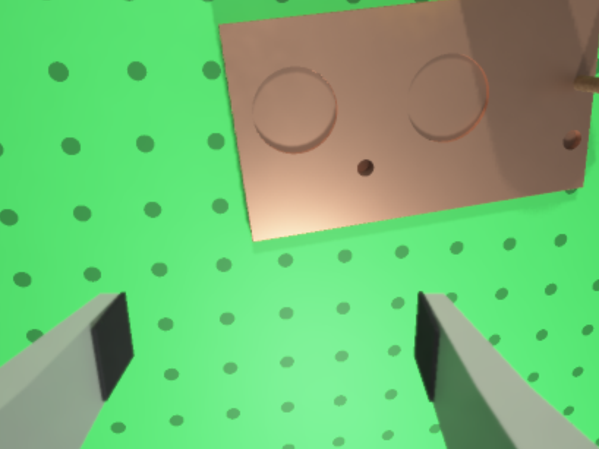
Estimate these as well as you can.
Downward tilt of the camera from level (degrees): 67
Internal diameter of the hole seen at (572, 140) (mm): 12
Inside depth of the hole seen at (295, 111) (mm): 4
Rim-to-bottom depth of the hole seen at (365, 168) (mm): 10
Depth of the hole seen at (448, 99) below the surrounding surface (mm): 3
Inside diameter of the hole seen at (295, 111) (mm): 47
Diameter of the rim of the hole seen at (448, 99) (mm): 50
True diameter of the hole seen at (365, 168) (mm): 10
